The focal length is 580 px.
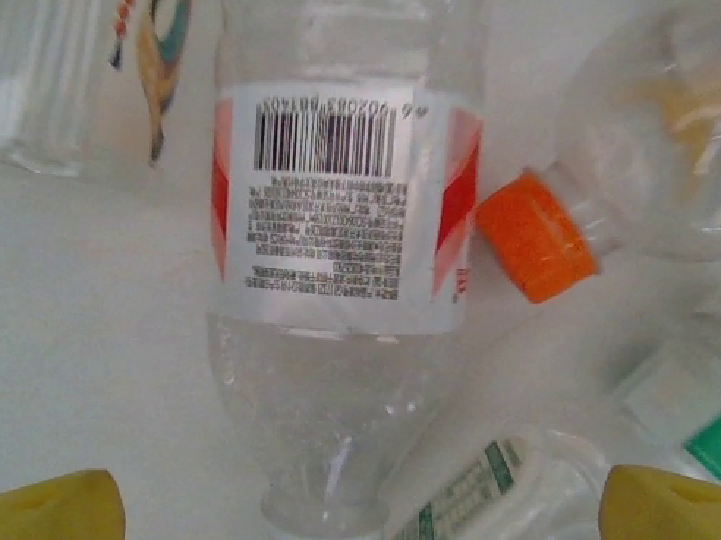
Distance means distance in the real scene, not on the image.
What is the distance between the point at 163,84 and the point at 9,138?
0.04 meters

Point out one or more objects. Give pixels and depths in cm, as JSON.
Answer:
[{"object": "orange-capped bottle", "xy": [679, 154], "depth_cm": 12.5}, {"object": "red-labelled bottle", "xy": [342, 214], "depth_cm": 11.3}]

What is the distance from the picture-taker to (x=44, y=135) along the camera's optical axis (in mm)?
122

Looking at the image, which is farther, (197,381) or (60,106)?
(197,381)

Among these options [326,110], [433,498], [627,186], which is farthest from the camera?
[433,498]

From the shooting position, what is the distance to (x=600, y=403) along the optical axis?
17.3cm

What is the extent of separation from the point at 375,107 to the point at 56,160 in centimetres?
7.2

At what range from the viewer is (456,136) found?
0.385ft

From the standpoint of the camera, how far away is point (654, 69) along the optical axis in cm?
13.1

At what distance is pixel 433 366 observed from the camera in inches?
4.87

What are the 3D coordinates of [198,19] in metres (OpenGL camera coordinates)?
(-0.049, 0.076, -0.176)

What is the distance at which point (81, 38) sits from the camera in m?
0.12

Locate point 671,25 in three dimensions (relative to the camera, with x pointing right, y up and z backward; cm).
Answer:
(7.1, 5.6, -13.3)

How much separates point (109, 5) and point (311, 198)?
0.06 metres

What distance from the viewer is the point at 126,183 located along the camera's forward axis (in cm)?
18.1

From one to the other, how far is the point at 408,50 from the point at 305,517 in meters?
0.11

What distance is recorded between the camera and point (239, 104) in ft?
0.39

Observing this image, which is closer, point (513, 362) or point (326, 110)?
point (326, 110)
